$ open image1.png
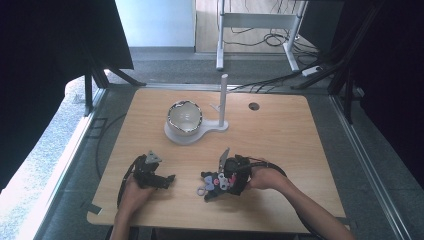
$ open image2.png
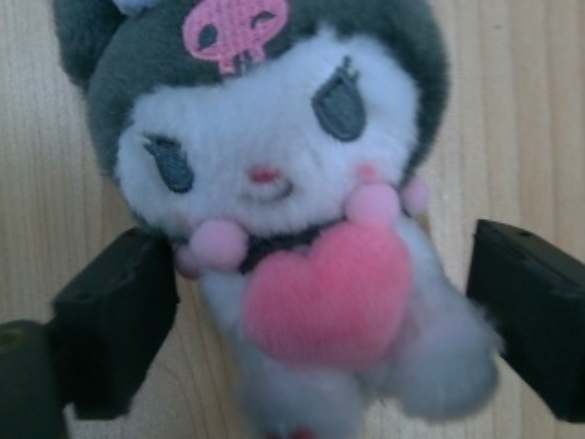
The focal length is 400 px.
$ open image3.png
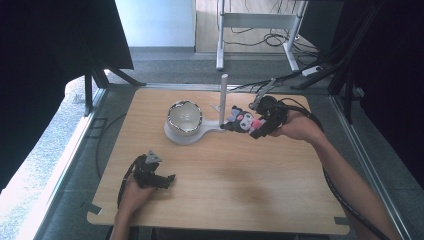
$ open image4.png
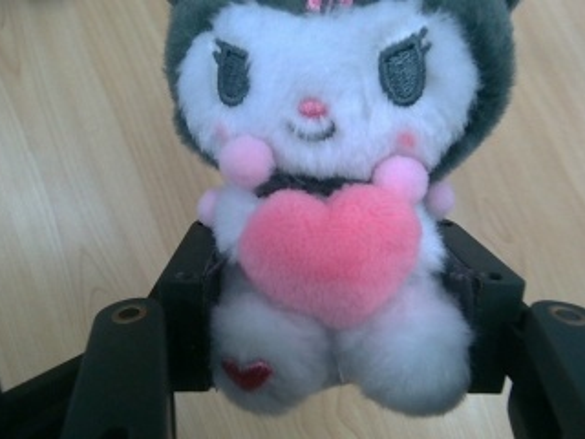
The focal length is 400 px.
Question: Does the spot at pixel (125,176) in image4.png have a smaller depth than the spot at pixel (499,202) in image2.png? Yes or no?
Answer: no

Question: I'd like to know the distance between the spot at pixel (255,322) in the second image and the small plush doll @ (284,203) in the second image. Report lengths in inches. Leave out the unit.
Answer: 0.8

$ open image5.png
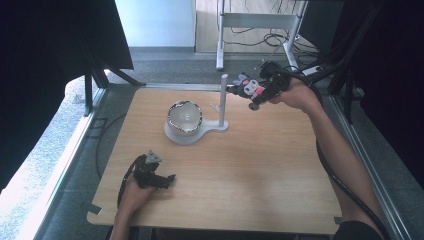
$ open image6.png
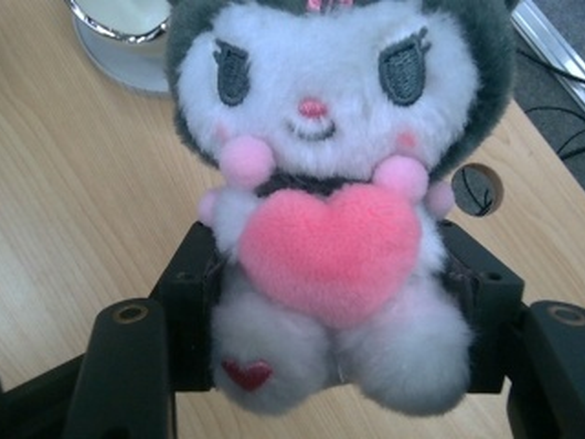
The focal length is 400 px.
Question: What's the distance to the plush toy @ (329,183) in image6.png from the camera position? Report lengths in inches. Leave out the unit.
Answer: 3.0

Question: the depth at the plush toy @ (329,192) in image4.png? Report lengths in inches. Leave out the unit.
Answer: 3.0

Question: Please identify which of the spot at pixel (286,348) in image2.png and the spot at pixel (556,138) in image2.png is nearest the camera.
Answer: spot at pixel (286,348) in image2.png

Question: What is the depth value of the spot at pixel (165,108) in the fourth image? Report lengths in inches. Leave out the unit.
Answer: 11.4

